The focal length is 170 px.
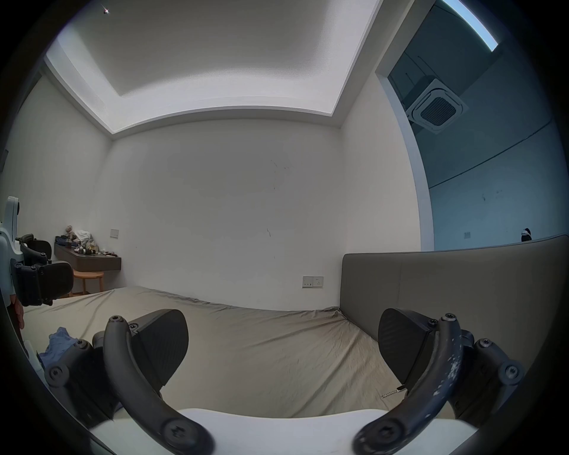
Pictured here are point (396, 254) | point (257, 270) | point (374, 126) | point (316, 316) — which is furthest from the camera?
point (257, 270)

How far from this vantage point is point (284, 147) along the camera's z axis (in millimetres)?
1533

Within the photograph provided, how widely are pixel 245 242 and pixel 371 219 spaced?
99.3 cm

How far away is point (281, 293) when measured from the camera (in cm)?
133.6

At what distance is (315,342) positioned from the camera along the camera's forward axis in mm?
773

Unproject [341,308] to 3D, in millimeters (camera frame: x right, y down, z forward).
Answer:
(474, 671, 1244)

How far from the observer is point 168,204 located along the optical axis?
4.483 ft

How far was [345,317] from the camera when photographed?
1.15 meters

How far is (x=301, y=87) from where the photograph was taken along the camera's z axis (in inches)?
51.91

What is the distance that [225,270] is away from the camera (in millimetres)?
1327

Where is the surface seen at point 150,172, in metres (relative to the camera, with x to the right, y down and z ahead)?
(-1.475, -0.613, 1.397)

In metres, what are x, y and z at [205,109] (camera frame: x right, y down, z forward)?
(-0.846, -1.273, 1.384)

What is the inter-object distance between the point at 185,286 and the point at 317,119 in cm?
210.4

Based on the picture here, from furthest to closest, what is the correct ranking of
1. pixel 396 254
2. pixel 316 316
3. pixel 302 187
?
pixel 302 187 → pixel 316 316 → pixel 396 254

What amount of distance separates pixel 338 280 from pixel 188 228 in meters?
1.41

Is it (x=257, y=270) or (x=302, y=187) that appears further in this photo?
(x=302, y=187)

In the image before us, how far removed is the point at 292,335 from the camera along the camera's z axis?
85.7 centimetres

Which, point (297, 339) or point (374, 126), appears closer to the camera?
point (297, 339)

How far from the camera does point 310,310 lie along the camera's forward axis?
4.360ft

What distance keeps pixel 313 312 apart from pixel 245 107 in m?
2.05

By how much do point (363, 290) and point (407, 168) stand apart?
76.5cm

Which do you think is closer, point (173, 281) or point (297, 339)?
point (297, 339)

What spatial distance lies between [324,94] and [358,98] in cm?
40.4
